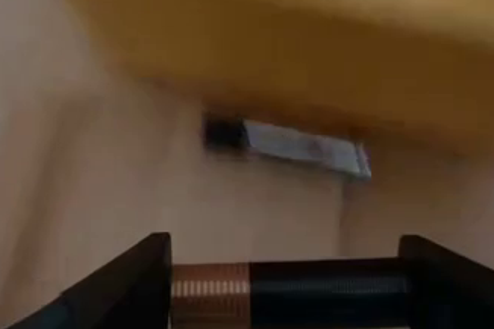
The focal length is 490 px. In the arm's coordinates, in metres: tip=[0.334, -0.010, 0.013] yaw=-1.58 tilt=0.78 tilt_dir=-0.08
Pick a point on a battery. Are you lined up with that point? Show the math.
Battery: at (290, 297)
Where the gripper would land if lowered straight down: (283, 255)
Offset right in the image ~ -0.001 m
Offset up in the image ~ -0.012 m
Image right, in the arm's axes = (cos(yaw), sin(yaw)) = (cos(-1.58), sin(-1.58)) = (-0.009, -1.000)
Image up, in the arm's axes = (-sin(yaw), cos(yaw)) = (1.000, -0.009)
Move = offset right * image right + offset up * image up = -0.001 * (-0.009, -1.000) + (-0.012) * (1.000, -0.009) = (-0.012, 0.001) m
New position = tip + move = (0.334, -0.010) + (-0.012, 0.001) = (0.322, -0.009) m
Length of the move = sqrt((-0.012)**2 + 0.001**2) = 0.012 m
Lined up (within 0.02 m)? 0.012 < 0.02, so yes
